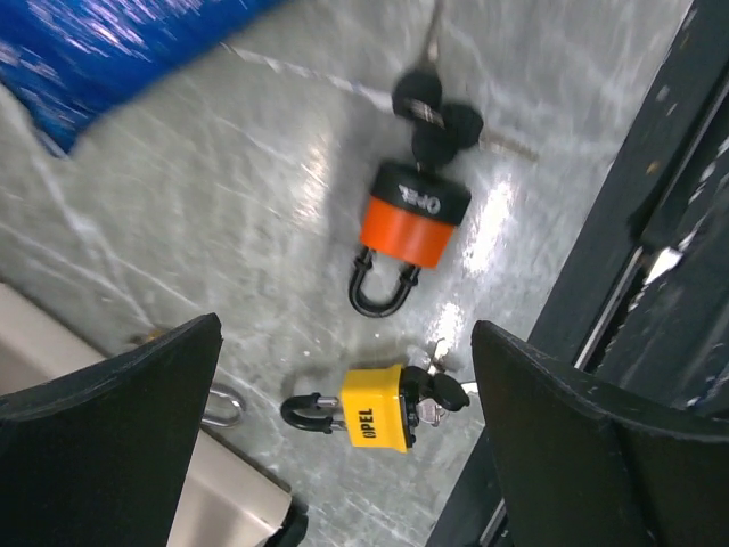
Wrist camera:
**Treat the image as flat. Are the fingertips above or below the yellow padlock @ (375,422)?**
above

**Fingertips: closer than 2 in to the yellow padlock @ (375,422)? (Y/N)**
N

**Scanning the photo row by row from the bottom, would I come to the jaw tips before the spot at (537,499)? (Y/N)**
N

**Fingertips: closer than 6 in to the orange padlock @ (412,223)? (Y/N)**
Y

